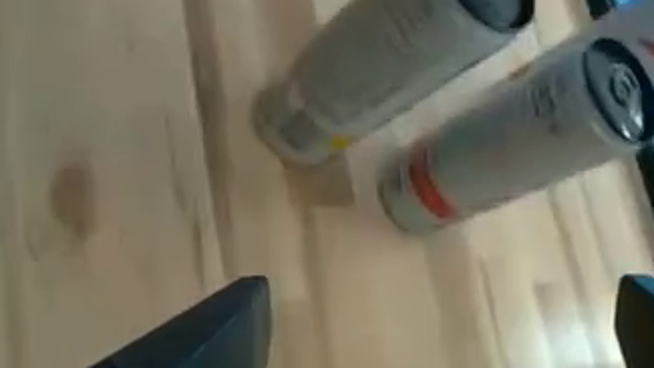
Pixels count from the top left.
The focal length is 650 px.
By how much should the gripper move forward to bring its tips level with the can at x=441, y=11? 16.3 centimetres
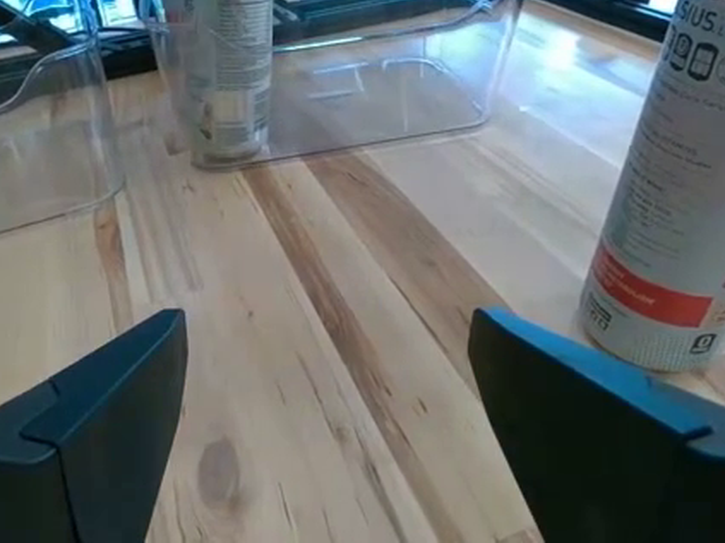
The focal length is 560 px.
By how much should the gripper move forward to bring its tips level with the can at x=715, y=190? 7.7 centimetres
